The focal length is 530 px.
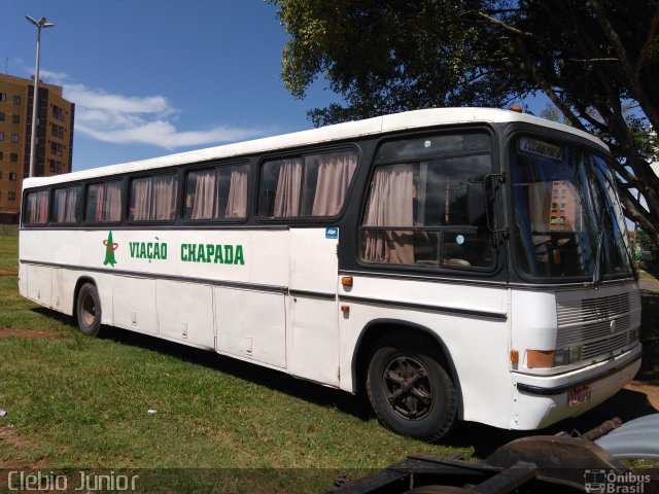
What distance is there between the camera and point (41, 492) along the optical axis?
145 inches

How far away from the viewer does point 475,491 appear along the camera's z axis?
217 centimetres

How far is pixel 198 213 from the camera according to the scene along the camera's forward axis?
275 inches

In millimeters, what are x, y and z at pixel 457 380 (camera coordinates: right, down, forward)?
(1047, 1089, 4297)

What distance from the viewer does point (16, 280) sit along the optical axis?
57.2 ft

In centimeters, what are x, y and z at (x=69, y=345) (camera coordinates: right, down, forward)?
(-407, 154, 823)

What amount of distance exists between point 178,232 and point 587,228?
503 cm

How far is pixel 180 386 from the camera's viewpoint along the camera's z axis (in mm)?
6078

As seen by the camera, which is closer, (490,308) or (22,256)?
(490,308)

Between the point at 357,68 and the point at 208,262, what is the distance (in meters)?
5.09

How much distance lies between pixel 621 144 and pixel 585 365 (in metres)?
5.83

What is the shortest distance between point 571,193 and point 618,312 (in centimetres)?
114

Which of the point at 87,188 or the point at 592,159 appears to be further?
the point at 87,188

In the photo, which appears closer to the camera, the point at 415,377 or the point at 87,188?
the point at 415,377

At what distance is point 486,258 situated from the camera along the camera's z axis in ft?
13.6

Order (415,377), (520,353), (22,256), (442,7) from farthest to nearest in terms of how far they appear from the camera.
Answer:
(22,256) → (442,7) → (415,377) → (520,353)

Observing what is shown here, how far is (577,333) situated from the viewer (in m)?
4.11

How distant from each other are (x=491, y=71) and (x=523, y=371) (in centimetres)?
809

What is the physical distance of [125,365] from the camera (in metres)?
7.06

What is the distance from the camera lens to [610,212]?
5.00m

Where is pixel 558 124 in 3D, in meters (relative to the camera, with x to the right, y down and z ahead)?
(2.04, -1.09, 4.68)

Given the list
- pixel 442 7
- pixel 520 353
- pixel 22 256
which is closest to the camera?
pixel 520 353

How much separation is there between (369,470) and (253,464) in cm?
91
